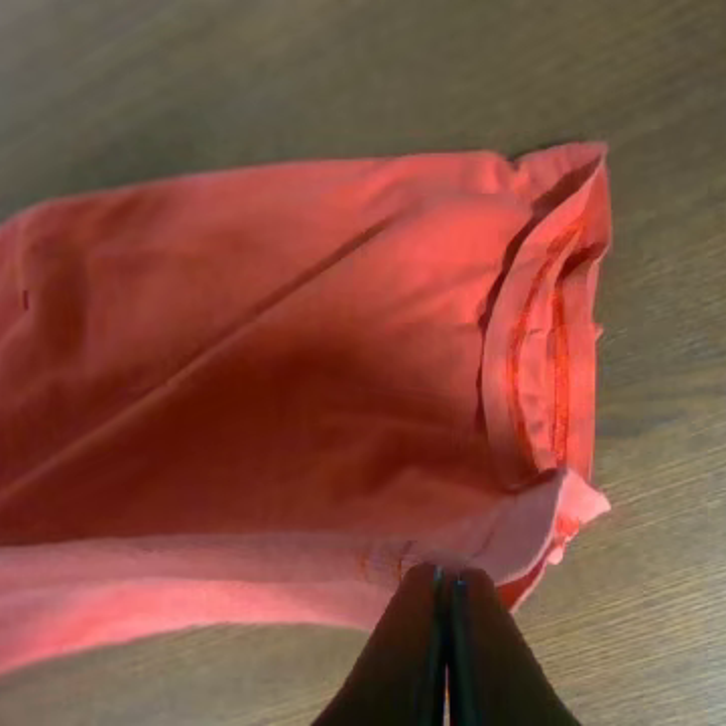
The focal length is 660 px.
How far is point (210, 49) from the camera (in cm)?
38.6
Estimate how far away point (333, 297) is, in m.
0.334
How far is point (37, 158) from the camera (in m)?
0.403
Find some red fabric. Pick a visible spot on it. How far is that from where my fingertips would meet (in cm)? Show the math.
Where the fingertips would meet: pixel (442, 601), depth ≈ 9.5 cm
Red fabric: pixel (218, 396), depth ≈ 34.0 cm
Ahead = object depth - fingertip depth = 34.0 - 9.5 = 24.5 cm
Right of the fingertips ≈ -11.7 cm
Down from the fingertips ≈ -1.6 cm
Straight-line distance = √(ahead² + right² + down²) = √(24.5² + (-11.7)² + (-1.6)²) = 27.2 cm
